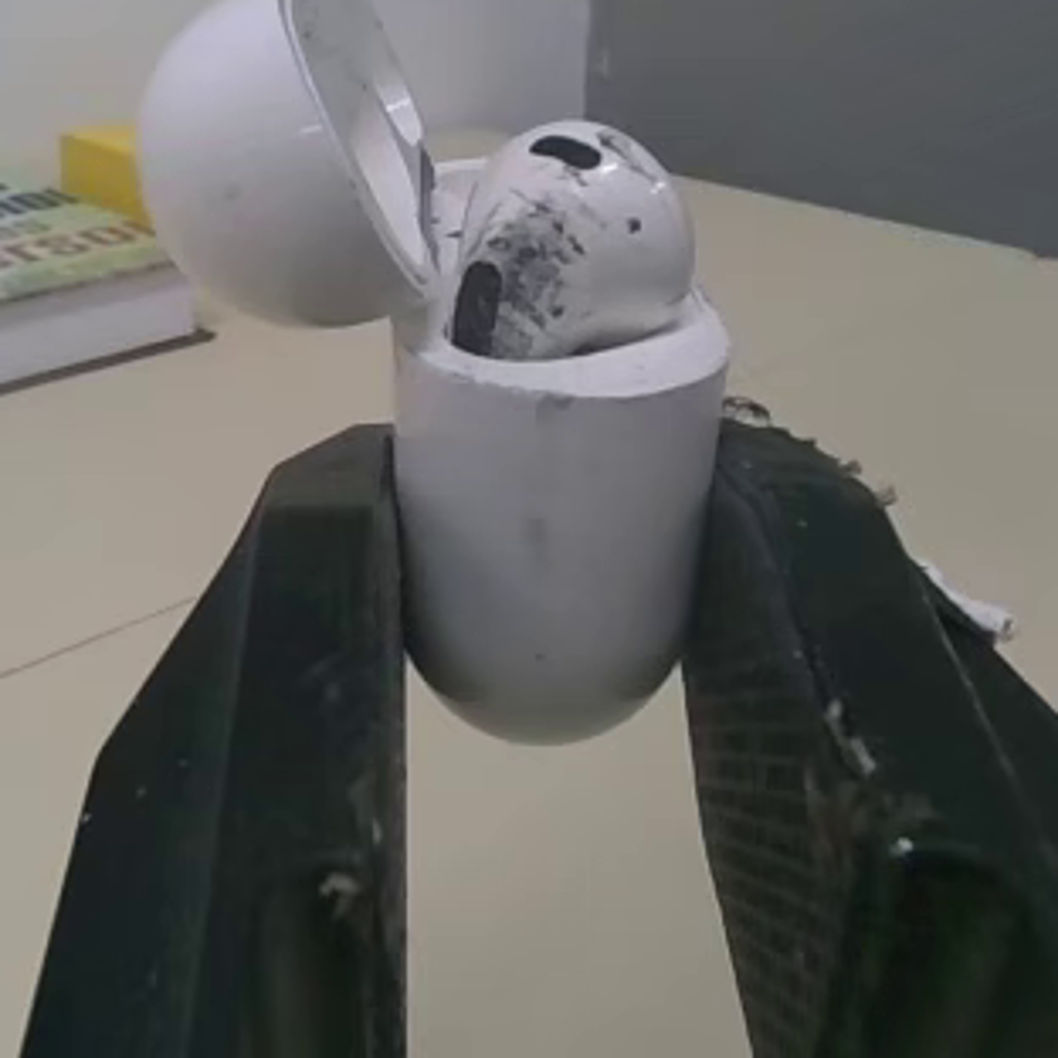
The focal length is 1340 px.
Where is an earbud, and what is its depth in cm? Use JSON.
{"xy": [574, 252], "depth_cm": 7.5}
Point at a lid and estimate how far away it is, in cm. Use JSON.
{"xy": [286, 178], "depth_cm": 7.1}
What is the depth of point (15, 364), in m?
0.467
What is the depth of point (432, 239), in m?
0.078
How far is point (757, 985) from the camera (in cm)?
7.3
